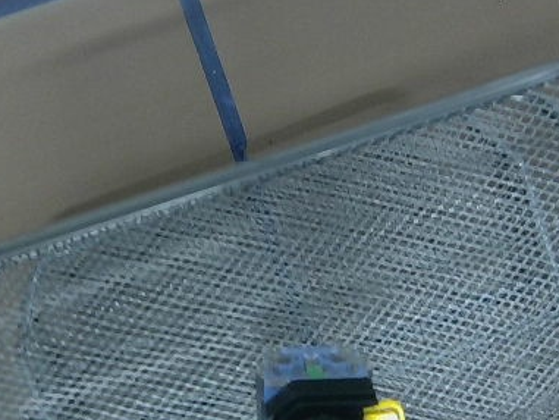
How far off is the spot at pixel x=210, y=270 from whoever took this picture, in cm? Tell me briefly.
Measured from the camera, the spot at pixel x=210, y=270 is 37.6 cm away.

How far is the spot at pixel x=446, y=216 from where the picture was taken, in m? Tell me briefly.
The camera sees the spot at pixel x=446, y=216 at a depth of 0.377 m.

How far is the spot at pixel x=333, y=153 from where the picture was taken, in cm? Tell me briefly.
The spot at pixel x=333, y=153 is at a depth of 21.3 cm.

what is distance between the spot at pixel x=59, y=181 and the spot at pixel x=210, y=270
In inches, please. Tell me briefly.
From the spot at pixel x=59, y=181 to the spot at pixel x=210, y=270 it is 3.7 in.

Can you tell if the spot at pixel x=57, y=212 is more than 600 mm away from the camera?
Nope.

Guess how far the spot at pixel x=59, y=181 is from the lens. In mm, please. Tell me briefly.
The camera sees the spot at pixel x=59, y=181 at a depth of 372 mm.

